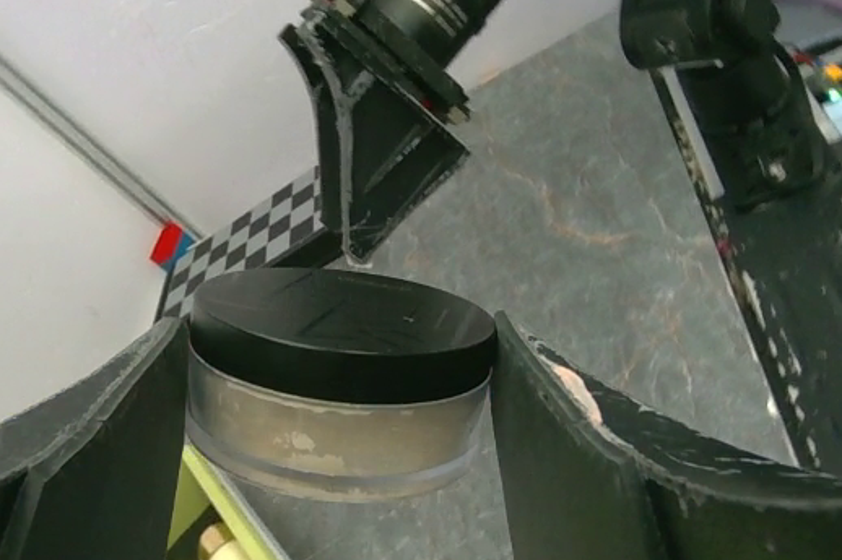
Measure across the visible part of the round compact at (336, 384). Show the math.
Physical size: about 5.6 cm
Edge pixels: (189, 379), (487, 391)
Size in pixels = sqrt((487 - 189)^2 + (391 - 379)^2) = 298 px
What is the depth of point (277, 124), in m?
0.96
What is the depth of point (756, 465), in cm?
7.6
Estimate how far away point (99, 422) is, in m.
0.09
